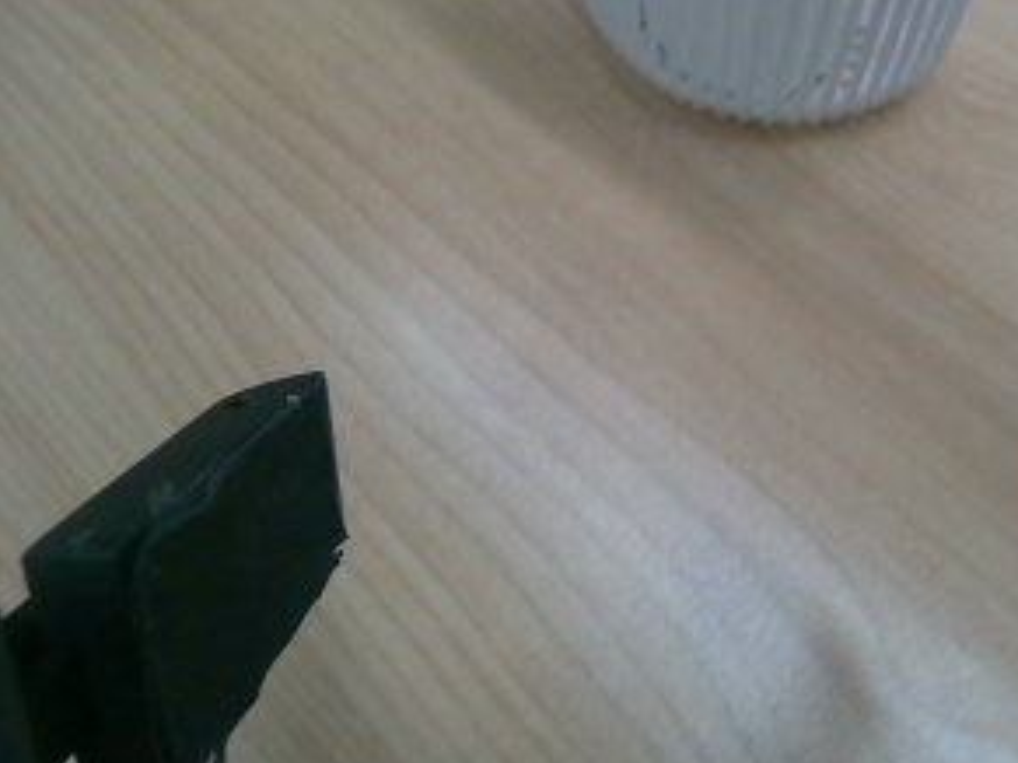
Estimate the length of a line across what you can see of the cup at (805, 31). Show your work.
Real span ~ 9.8 cm
Endpoints: (596, 31), (956, 31)
Span in pixels = 956 - 596 = 360 px
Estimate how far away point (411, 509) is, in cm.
15.9
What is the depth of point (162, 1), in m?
0.252
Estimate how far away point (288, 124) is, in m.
0.220
